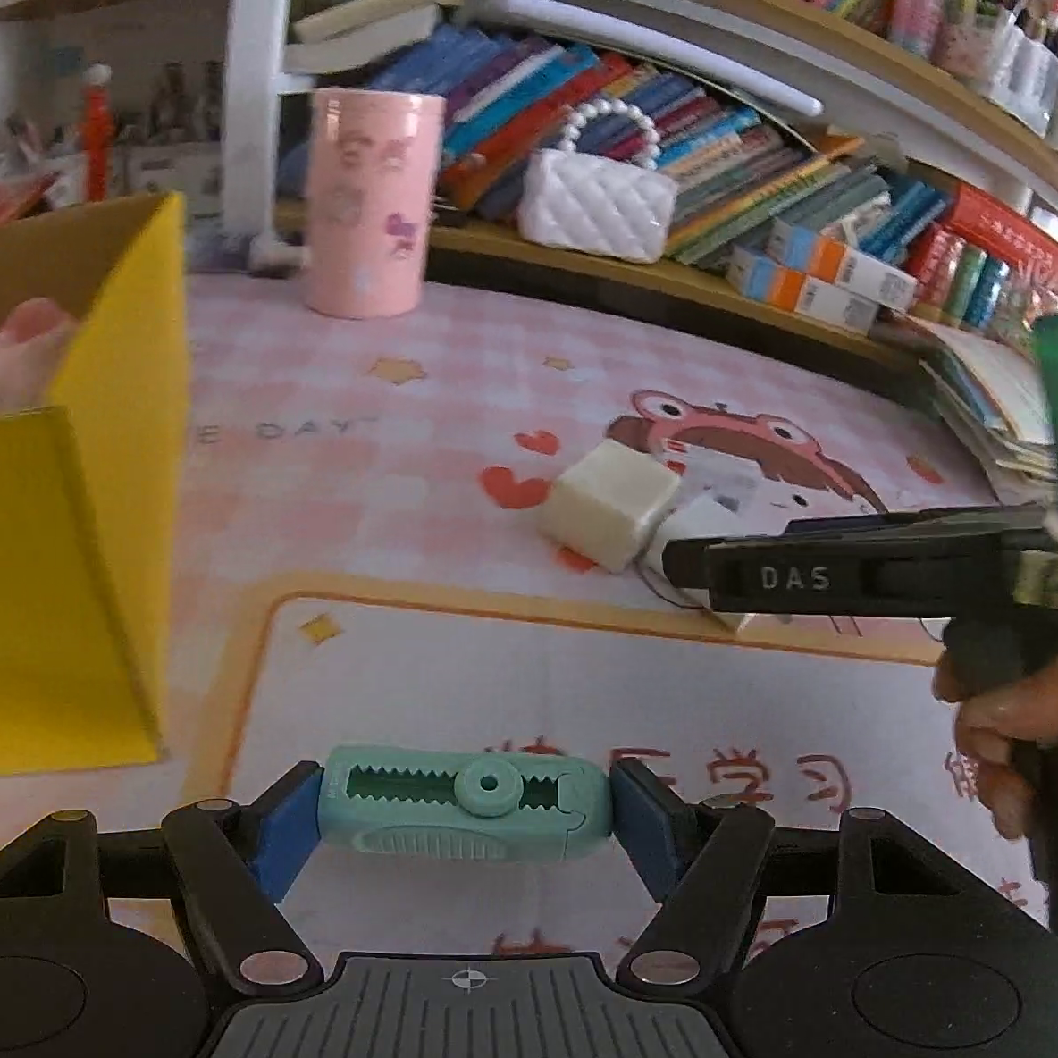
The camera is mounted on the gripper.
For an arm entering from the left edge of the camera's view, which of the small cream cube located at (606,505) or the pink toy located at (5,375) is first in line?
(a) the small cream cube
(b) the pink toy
b
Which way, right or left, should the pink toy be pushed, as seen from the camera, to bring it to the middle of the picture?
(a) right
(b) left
a
